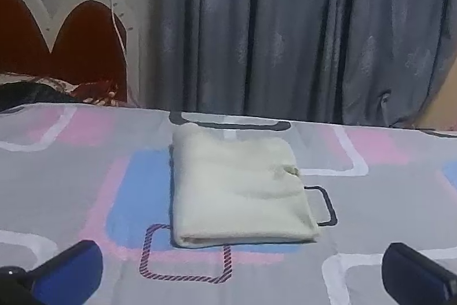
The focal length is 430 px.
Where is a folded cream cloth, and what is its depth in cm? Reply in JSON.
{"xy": [240, 193], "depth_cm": 63.2}
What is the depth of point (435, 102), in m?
1.75
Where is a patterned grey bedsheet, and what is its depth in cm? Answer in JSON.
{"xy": [399, 207], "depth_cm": 65.9}
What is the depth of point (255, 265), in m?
0.53
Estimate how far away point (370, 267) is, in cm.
53.0
